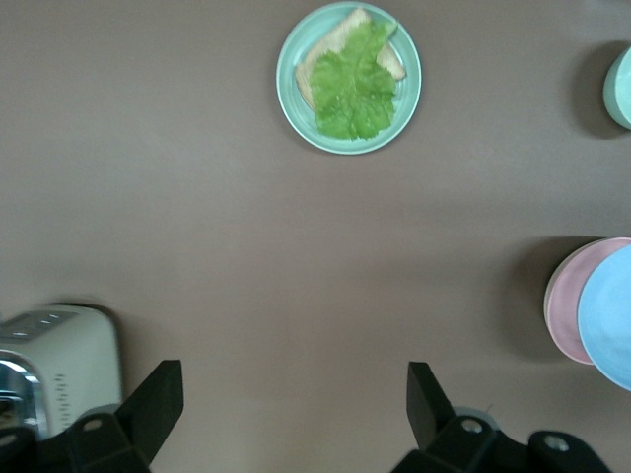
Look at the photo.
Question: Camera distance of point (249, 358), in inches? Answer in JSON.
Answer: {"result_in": 24.0}

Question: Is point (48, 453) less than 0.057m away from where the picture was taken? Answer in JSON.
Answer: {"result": false}

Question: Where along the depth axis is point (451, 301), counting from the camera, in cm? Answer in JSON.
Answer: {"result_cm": 59.2}

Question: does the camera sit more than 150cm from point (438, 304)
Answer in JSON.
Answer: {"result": false}

